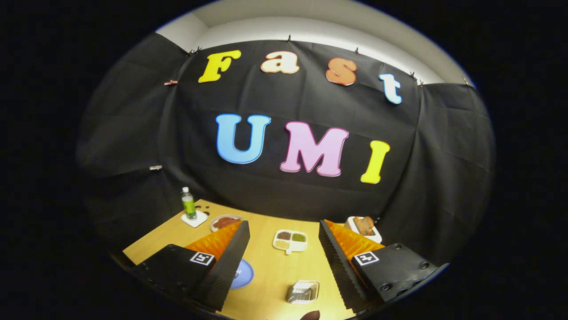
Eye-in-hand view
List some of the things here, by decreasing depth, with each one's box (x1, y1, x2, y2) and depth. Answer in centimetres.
- colorful letter: [280, 121, 349, 177], 76.5 cm
- colorful letter: [360, 140, 390, 184], 75.9 cm
- colorful letter: [216, 114, 271, 164], 75.3 cm
- white square coaster: [181, 210, 209, 228], 66.5 cm
- colorful letter: [325, 57, 357, 86], 65.3 cm
- colorful letter: [260, 51, 300, 74], 65.2 cm
- brown food: [213, 217, 241, 229], 64.5 cm
- colorful letter: [379, 74, 402, 104], 64.0 cm
- green plastic bottle: [182, 187, 197, 220], 58.7 cm
- white divided tray: [272, 229, 308, 255], 55.8 cm
- brown food: [354, 216, 374, 236], 48.2 cm

